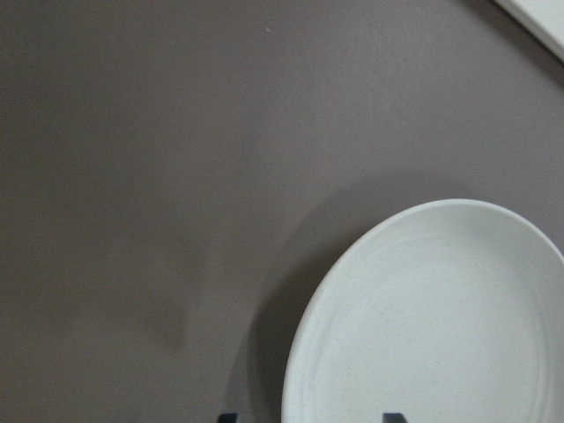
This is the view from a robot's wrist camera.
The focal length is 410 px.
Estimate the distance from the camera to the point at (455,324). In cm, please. Roughly 23.7 cm from the viewpoint.
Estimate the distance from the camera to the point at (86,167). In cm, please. Roughly 18.1 cm from the viewpoint.
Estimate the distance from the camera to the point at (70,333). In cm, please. Roughly 17.6 cm from the viewpoint.
